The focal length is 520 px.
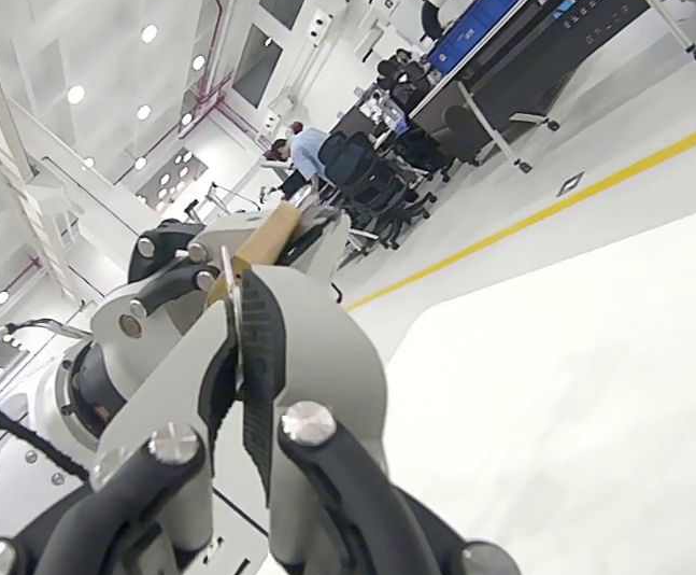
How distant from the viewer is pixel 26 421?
29.3cm

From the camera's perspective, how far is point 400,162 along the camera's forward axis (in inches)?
198.97

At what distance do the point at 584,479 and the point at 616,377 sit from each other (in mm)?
77

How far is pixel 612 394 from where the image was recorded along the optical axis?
0.375 metres

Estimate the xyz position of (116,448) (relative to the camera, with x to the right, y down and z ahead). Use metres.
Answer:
(-0.045, 0.032, 0.094)

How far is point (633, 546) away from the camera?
0.287m

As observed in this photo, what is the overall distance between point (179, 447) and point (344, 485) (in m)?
0.031

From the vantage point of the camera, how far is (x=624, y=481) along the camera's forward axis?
1.049 ft

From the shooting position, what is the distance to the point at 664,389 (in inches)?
13.64

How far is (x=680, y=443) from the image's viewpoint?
0.310m

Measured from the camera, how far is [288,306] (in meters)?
0.124

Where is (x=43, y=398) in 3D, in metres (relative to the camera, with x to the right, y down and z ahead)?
(-0.192, 0.071, 0.292)

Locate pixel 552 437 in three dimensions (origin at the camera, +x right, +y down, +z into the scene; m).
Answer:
(0.138, 0.102, 0.390)

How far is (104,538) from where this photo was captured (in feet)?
0.244
